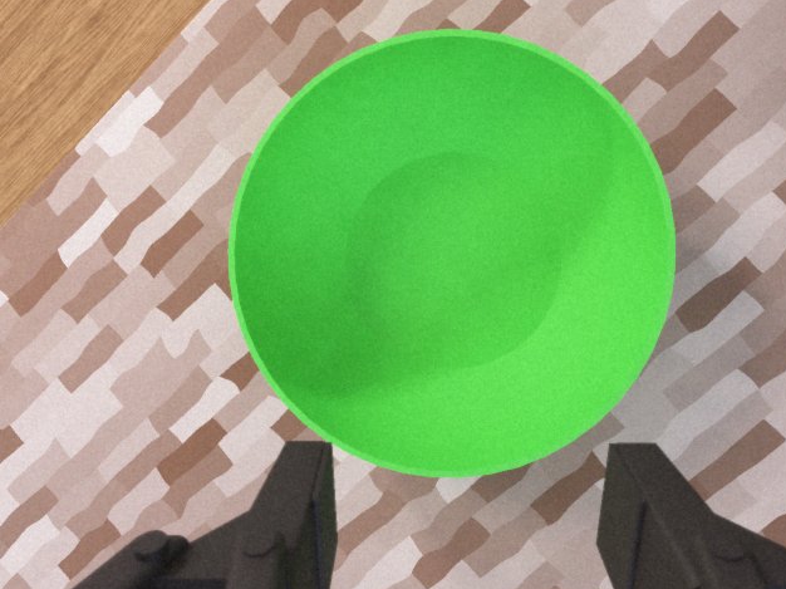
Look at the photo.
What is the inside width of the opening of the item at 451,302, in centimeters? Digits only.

14.7

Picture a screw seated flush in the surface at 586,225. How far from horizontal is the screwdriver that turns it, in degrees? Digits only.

47

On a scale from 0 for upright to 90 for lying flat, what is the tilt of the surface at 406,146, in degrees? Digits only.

53

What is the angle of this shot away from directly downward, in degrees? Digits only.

10

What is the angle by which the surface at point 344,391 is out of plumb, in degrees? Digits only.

31

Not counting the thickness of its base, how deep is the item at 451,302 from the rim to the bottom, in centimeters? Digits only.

5.2

